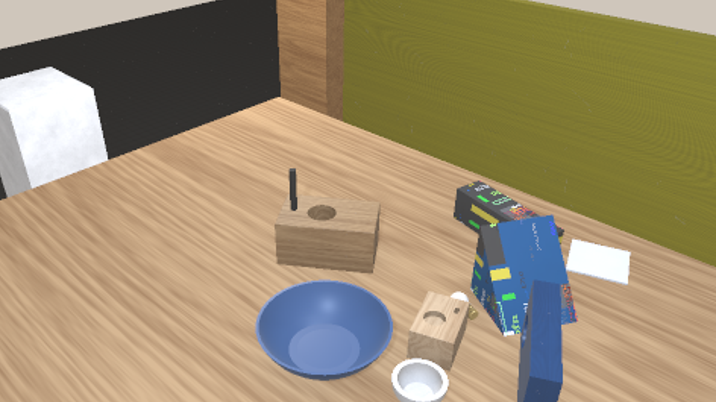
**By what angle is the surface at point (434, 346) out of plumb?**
About 1°.

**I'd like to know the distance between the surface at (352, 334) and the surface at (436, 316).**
About 8.7 centimeters.

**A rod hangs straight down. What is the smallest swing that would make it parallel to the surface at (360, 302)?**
About 32°.

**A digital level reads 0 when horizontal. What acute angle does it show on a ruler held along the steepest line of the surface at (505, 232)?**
About 47°.

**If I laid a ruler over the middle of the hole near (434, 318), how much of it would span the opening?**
About 2.2 centimeters.

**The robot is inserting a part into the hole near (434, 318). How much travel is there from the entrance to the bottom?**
About 0.7 centimeters.

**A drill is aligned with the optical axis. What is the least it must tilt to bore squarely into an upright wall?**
About 31°.

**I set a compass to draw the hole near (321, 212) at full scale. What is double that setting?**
About 3.4 centimeters.

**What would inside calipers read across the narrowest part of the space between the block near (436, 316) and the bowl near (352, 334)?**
About 1.6 centimeters.

